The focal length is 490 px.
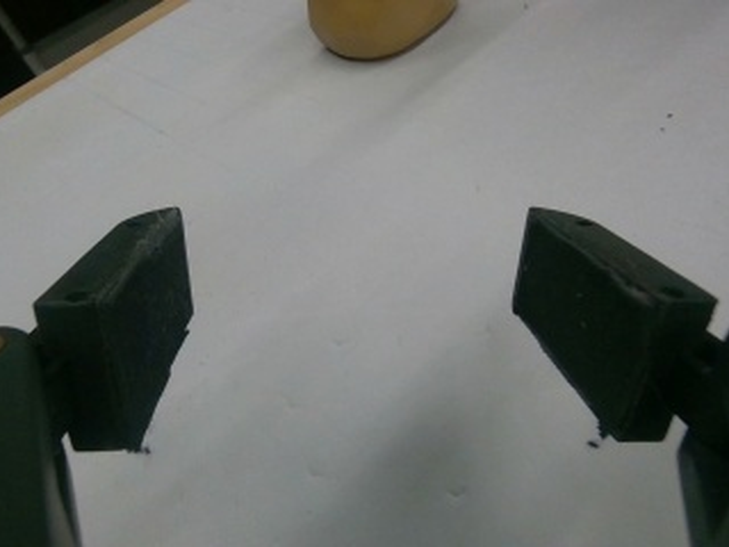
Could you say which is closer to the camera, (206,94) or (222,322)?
(222,322)

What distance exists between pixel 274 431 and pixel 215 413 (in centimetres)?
2.1

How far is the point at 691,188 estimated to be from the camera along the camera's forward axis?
6.60 inches

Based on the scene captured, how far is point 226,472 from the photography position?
5.30 inches

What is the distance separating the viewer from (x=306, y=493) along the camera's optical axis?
0.418ft

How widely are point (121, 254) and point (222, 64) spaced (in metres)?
0.254

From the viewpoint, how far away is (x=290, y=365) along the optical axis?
6.02 inches

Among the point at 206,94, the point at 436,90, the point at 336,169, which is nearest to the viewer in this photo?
the point at 336,169

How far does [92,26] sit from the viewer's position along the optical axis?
141.6 cm

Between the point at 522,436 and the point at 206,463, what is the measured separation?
86mm

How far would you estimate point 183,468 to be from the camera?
13.7 cm

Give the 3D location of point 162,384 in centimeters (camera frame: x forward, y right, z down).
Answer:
(9.2, -3.9, 2.1)

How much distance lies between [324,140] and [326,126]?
0.41 inches

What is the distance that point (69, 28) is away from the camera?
1373 mm

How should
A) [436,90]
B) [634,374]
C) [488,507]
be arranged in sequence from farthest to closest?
[436,90]
[488,507]
[634,374]

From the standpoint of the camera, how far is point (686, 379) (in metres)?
0.077

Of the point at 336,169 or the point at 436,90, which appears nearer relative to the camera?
the point at 336,169

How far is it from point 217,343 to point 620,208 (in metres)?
0.141

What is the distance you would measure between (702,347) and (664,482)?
54 millimetres

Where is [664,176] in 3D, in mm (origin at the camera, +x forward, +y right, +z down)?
(173, 100, -33)

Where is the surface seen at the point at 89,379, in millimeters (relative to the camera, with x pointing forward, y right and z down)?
(74, -43, 17)

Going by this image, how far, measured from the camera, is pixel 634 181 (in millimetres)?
174

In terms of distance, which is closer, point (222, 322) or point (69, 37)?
point (222, 322)
